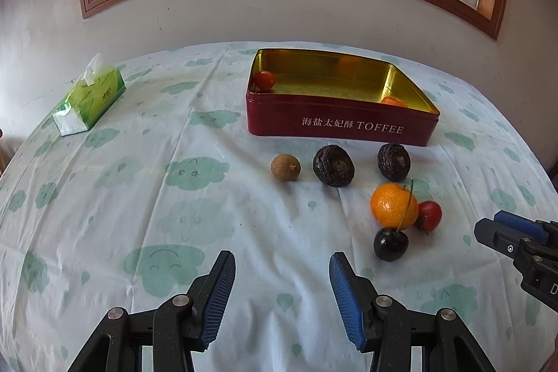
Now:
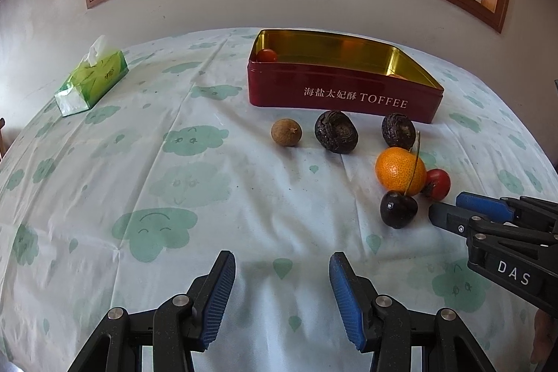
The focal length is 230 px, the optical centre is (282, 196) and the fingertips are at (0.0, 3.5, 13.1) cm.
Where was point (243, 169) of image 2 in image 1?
[246, 206]
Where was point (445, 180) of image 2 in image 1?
[436, 211]
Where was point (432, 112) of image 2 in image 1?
[427, 136]
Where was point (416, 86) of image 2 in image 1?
[412, 112]
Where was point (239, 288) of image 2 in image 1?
[247, 320]
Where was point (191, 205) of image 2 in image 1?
[198, 243]
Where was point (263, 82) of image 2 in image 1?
[261, 113]
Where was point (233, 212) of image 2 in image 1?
[238, 250]
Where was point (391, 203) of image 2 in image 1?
[384, 239]
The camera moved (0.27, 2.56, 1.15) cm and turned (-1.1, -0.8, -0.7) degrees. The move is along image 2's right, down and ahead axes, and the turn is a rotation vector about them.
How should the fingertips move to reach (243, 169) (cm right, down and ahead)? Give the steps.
In image 1: (246, 206)
Lens distortion: small
With the camera's turn undone = (246, 206) rotated by (1.1, 0.8, 0.7) degrees = (249, 201)
Parallax in y = 201 - 169 = 32 px
Pixels from centre = 201 - 196 = 5 px
Depth = (focal length * move down - pixels from centre * move ahead) / parallax = (230 * 2.56 - 5 * 1.15) / 32 = (588.8 - 5.75) / 32 = 583.05 / 32 = 18.2 cm
Right of the camera = (x - centre x) * depth / focal length = (243 - 282) * 18.2 / 230 = -3.1 cm
Down from the camera = (y - centre y) * depth / focal length = (169 - 196) * 18.2 / 230 = -2.1 cm
Offset = (right, down, depth) - fingertips = (-3.1, -2.1, 18.2) - (0.0, 3.5, 13.1) = (-3.1, -5.6, 5.1) cm
Would closing now pinch that exact spot? no
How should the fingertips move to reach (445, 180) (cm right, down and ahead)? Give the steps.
In image 1: (436, 211)
Lens distortion: too large to triangulate
Estimated depth ≈ 15.2 cm
Right of the camera ≈ 13.3 cm
Down from the camera ≈ -1.3 cm
Offset = (right, down, depth) - fingertips = (13.3, -1.3, 15.2) - (0.0, 3.5, 13.1) = (13.3, -4.8, 2.1) cm
Would closing now pinch that exact spot? no
